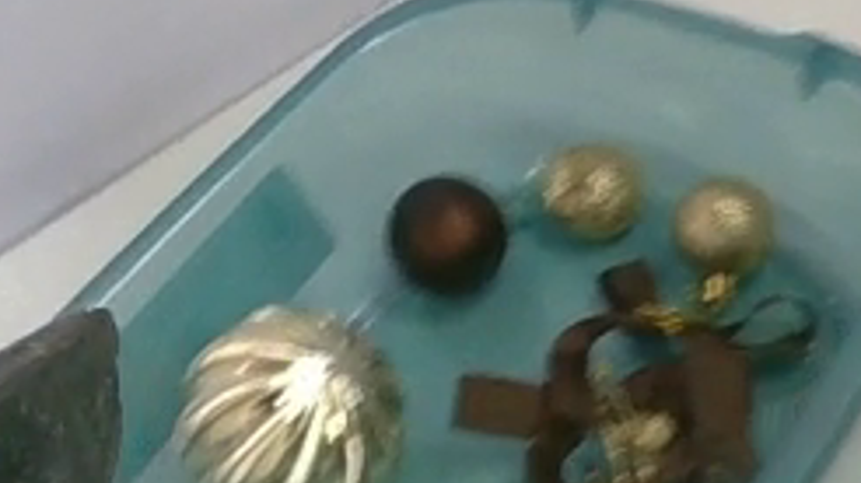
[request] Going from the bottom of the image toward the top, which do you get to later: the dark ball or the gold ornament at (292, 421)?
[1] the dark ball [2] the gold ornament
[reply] 1
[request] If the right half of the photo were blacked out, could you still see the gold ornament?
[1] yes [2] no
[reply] 1
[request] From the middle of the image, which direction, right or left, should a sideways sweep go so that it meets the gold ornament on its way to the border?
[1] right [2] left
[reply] 2
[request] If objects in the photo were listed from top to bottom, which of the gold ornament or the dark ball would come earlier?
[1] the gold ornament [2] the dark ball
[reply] 2
